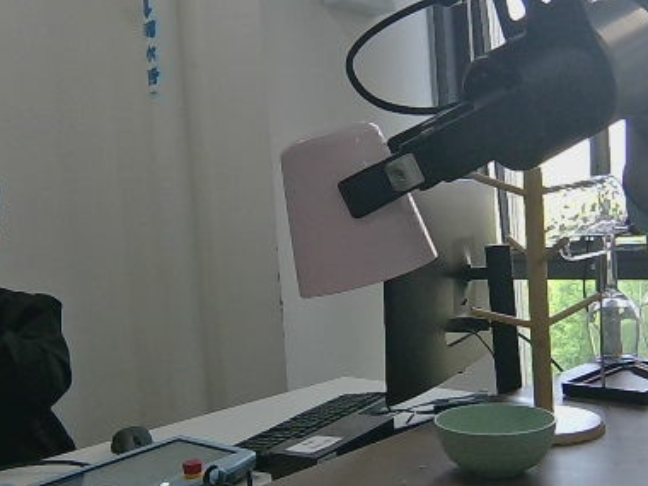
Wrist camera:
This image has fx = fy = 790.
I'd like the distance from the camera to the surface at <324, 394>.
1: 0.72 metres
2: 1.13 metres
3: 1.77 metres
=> 3
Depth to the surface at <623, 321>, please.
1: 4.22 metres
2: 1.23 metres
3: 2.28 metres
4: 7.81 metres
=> 2
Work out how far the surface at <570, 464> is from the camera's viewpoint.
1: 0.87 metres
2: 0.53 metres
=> 1
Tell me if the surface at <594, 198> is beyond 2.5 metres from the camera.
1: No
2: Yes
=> 1
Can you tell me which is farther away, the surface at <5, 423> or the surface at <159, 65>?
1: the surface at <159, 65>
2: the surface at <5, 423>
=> 1
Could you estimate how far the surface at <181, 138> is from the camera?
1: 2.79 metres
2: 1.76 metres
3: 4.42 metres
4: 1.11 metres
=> 1
